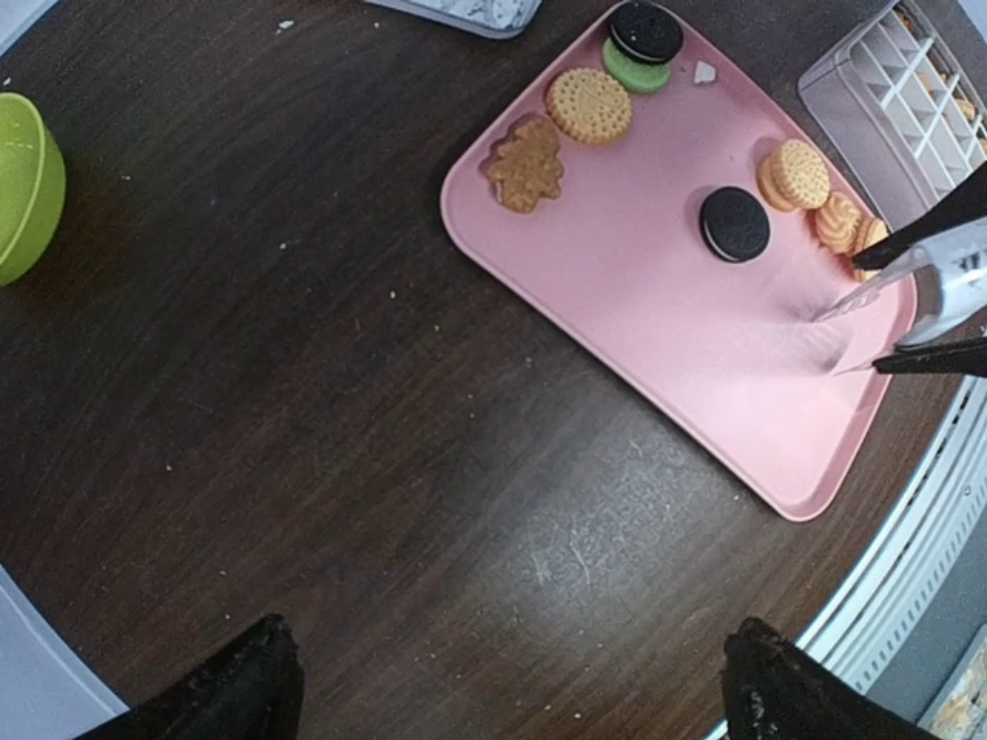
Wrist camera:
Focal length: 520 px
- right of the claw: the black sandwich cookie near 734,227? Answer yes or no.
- yes
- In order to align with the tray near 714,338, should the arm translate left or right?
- right
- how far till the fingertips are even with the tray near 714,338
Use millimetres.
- 207 mm
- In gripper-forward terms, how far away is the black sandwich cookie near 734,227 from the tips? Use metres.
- 0.22 m
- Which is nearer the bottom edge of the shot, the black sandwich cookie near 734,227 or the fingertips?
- the fingertips
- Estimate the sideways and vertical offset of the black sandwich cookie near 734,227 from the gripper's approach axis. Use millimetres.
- right by 129 mm, up by 58 mm
